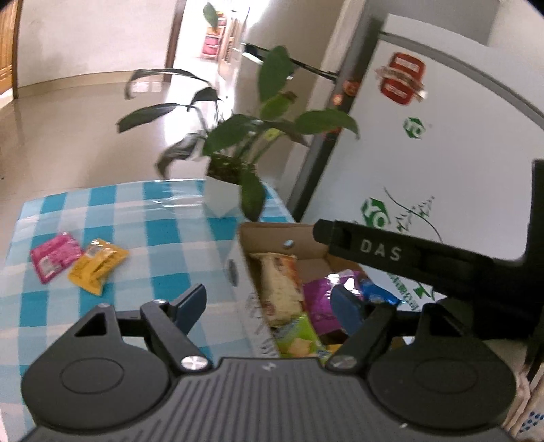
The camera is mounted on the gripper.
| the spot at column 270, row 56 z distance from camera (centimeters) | 35.3 |
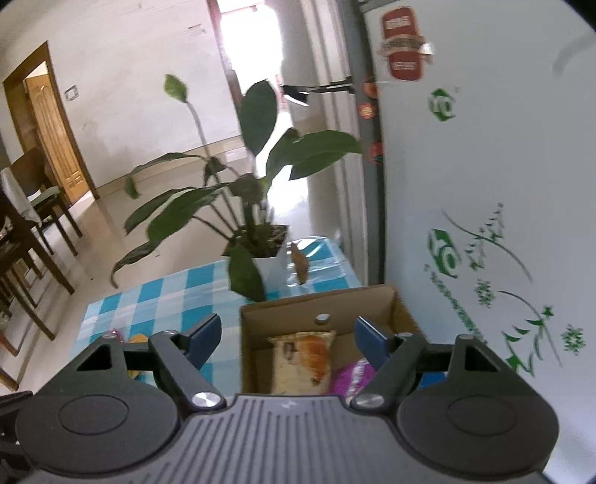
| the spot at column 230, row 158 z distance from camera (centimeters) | 222.8 |
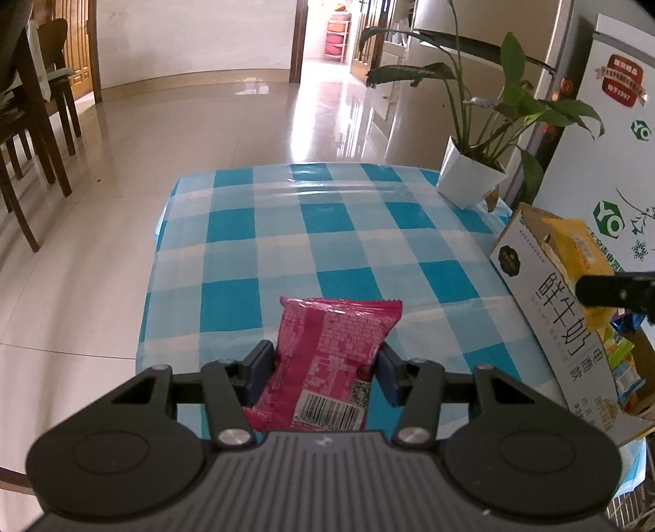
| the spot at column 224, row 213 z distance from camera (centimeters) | 34.6 |
